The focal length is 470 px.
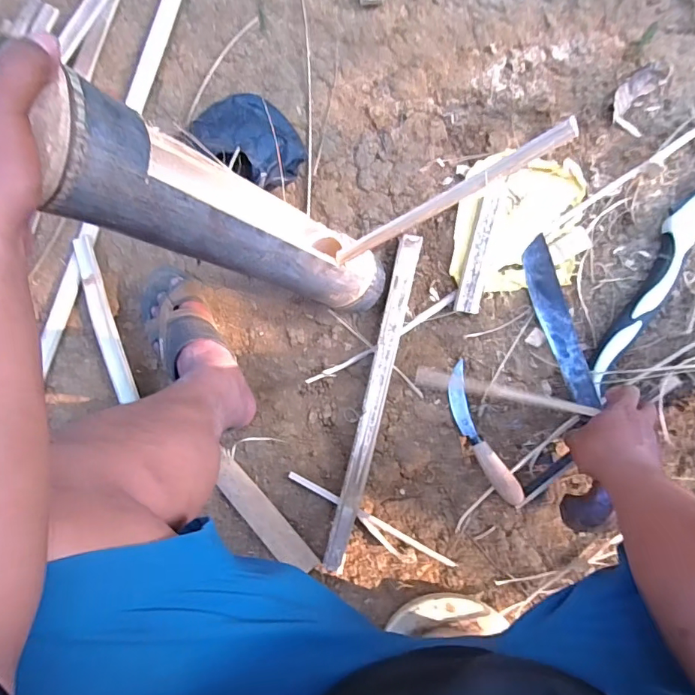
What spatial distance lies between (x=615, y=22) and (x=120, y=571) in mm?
887

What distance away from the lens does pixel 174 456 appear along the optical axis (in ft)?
1.333

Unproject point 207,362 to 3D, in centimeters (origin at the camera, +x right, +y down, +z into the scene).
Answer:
(-19.2, 2.1, 62.9)

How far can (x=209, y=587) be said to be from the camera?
12.73 inches

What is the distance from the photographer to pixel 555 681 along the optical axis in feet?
0.776

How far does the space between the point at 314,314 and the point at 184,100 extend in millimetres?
418

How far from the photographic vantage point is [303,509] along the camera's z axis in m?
0.685

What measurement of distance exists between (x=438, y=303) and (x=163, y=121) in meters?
0.539

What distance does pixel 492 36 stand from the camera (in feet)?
2.360

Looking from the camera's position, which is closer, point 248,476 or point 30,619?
point 30,619

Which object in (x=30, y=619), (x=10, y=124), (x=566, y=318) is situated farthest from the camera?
(x=566, y=318)

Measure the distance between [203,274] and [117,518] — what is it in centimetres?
49.7

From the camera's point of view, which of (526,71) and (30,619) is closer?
(30,619)

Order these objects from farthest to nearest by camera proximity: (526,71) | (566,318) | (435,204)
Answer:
(526,71) → (566,318) → (435,204)

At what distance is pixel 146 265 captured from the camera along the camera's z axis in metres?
0.762

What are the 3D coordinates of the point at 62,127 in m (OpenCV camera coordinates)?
(-0.174, -0.132, 0.286)

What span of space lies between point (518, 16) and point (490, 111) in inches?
5.28

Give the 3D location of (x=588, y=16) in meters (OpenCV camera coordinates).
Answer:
(0.334, -0.459, 0.707)

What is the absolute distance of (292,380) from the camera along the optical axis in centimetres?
71.8

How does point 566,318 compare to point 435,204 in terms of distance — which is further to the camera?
point 566,318

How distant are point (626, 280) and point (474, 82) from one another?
1.168 ft

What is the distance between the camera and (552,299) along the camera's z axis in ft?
2.156

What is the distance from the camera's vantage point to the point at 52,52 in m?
0.272
